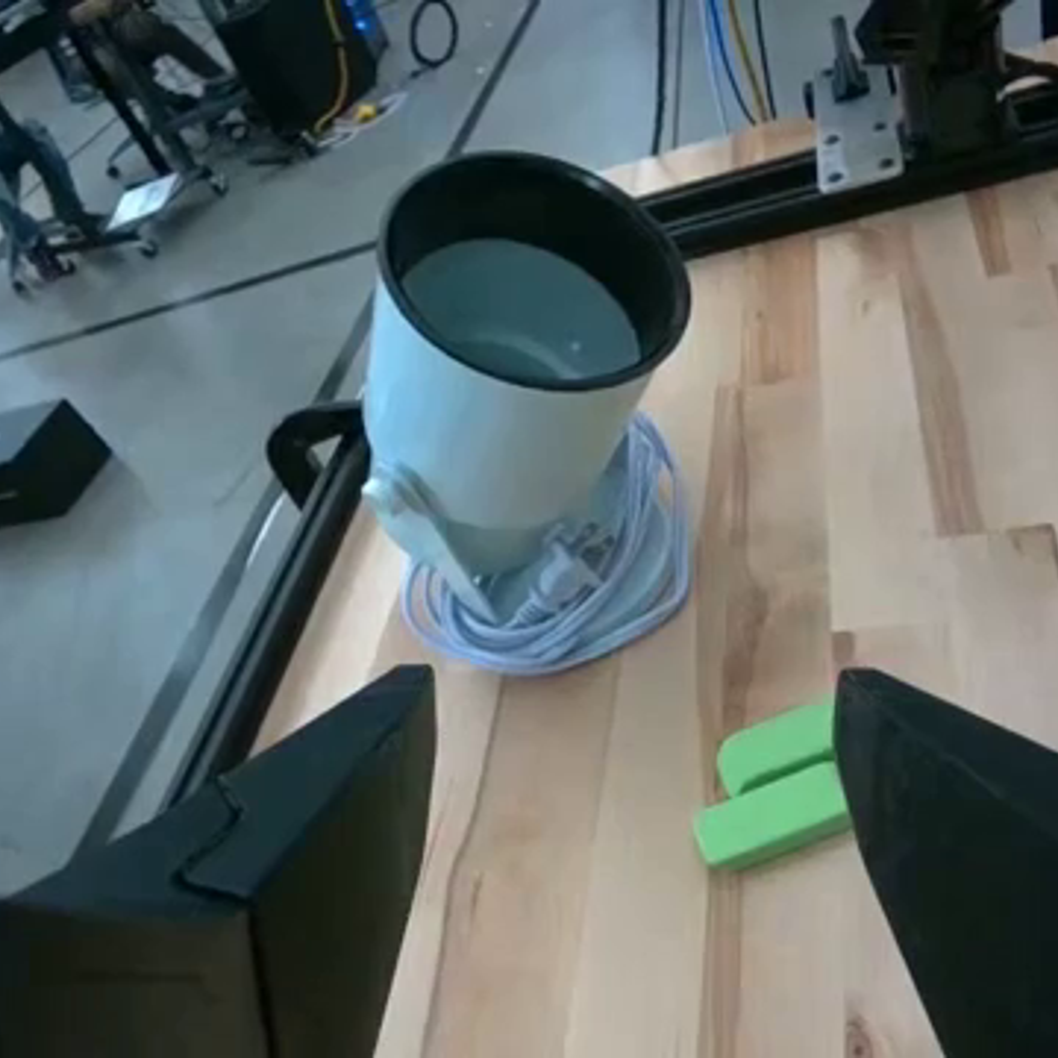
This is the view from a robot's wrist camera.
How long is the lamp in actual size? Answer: Roughly 0.208 m.
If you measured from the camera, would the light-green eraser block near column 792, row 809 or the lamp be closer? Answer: It's the light-green eraser block.
